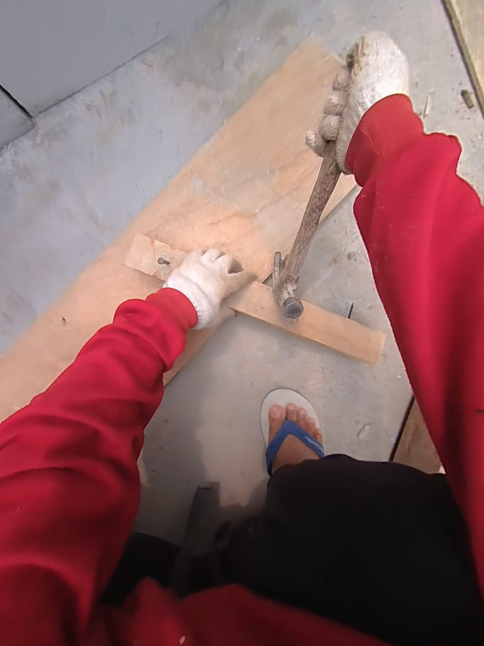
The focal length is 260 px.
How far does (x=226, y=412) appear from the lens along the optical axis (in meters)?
0.499

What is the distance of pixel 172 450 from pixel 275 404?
21.5 centimetres

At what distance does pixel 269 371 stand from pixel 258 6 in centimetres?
65.6

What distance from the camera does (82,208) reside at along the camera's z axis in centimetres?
47.4

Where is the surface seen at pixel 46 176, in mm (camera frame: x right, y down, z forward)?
(-350, -262, 471)

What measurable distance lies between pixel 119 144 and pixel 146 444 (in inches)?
21.46

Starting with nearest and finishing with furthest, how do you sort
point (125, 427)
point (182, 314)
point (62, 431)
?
point (62, 431) → point (125, 427) → point (182, 314)

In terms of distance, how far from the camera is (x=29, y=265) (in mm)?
473

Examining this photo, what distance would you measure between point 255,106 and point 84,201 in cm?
34.6

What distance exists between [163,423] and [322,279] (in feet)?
1.307

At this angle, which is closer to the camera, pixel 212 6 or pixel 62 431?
pixel 62 431

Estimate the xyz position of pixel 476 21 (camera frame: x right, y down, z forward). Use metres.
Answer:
(0.419, -0.537, 0.468)

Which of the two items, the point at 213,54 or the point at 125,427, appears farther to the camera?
the point at 213,54

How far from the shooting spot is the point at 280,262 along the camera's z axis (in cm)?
43.9

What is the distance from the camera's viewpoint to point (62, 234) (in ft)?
1.543

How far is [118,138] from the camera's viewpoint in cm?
47.0

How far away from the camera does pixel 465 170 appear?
50.5 centimetres

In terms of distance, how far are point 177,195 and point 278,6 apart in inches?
15.48

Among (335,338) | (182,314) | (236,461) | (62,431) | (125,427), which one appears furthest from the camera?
(236,461)

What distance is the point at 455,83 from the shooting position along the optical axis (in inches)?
19.13

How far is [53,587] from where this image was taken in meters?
0.145

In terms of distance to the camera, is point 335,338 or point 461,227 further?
point 335,338

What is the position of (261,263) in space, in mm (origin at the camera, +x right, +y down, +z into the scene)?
(34, -106, 467)
